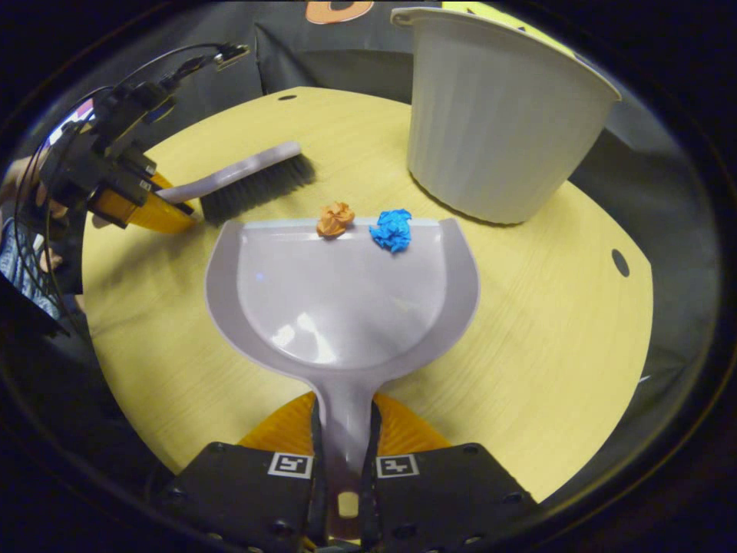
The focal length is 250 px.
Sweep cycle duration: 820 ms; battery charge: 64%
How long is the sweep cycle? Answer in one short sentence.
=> The sweep cycle lasts 820 ms.
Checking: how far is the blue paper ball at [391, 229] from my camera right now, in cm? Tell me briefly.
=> It's 20.5 cm away.
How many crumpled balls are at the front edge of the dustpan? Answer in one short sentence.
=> There are two crumpled balls.
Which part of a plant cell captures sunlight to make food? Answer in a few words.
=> The chloroplast
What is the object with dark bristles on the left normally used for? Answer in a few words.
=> Sweeping up dirt
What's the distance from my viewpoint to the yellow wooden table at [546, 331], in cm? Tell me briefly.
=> Approximately 20.2 cm.
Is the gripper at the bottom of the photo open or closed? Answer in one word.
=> Closed
